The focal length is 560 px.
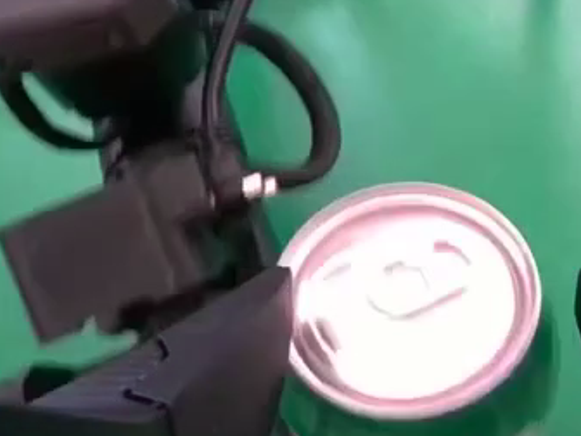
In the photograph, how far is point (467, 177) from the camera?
301 mm

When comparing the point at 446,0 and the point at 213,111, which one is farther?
the point at 446,0

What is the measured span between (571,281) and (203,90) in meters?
0.186

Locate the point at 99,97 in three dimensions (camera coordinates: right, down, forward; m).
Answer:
(-0.051, -0.033, 0.161)

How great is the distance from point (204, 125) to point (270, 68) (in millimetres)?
263

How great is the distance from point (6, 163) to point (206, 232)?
0.931ft

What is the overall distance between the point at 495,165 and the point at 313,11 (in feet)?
0.745

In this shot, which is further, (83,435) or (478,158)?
(478,158)

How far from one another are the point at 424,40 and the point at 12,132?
0.952ft

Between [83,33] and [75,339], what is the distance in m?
0.180

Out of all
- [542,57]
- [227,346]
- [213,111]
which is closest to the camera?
[227,346]

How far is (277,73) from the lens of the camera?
40.1 cm

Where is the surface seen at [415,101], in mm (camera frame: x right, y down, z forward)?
(82, -76, 354)

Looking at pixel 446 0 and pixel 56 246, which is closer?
pixel 56 246

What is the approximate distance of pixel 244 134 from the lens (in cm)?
36.0

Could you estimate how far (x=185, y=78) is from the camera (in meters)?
0.168

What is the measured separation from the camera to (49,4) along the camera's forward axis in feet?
0.421

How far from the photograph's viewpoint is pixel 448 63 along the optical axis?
0.377 meters

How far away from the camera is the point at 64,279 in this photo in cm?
14.1

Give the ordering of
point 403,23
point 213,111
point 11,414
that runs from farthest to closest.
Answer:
point 403,23
point 213,111
point 11,414

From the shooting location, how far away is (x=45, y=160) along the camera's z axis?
1.230 feet

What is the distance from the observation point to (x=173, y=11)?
144 millimetres

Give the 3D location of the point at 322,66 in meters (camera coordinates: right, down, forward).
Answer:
(0.024, -0.108, 0.399)
